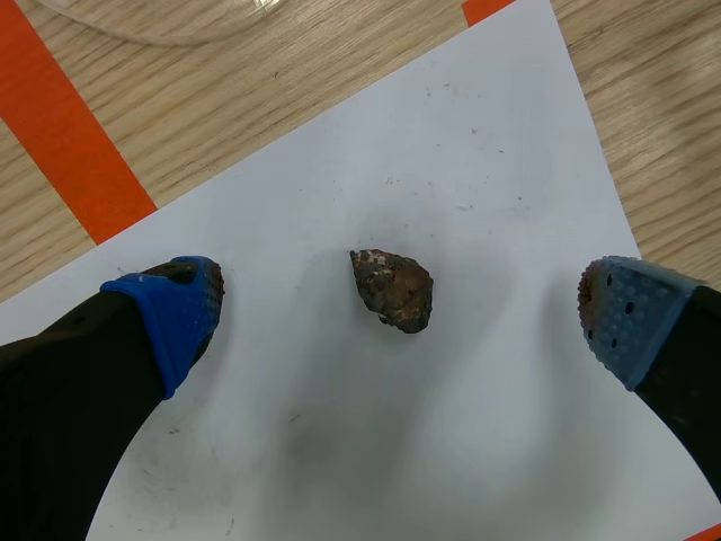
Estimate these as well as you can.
**Question:** Depth estimate for the spot at pixel <589, 33>, please. No need to be exact.
**Answer:** The depth is 0.12 meters.

**Question:** How far back from the lens is the mineral located at <391, 289>? No need to be exact.
**Answer:** Somewhere near 0.11 meters.

**Question:** Along the viewing direction, how far away is the white paper located at <473, 158>? No need to be exact.
**Answer:** Roughly 0.13 meters.

**Question:** From this vantage point, how far off is the spot at pixel <39, 308>? No need to be exact.
**Answer:** 0.13 meters from the camera.

**Question:** Looking at this photo, what's the depth of the spot at pixel <391, 209>? No need to be exact.
**Answer:** Roughly 0.13 meters.

**Question:** distance the mineral located at <391, 289> and the white paper located at <473, 158>
No need to be exact.
**Answer:** It's about 0.05 meters.

